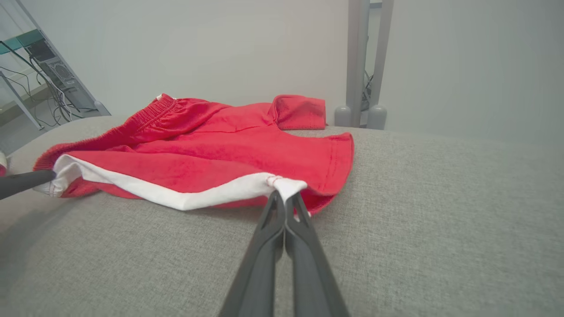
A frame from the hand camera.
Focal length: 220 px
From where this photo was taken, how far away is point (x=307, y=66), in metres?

0.447 metres

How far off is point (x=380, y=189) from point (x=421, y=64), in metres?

0.339 metres

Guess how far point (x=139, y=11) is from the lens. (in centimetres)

48.6 centimetres

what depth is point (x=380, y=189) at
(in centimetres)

16.7 centimetres

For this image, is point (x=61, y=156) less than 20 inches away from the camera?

yep

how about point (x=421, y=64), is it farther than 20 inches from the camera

nope

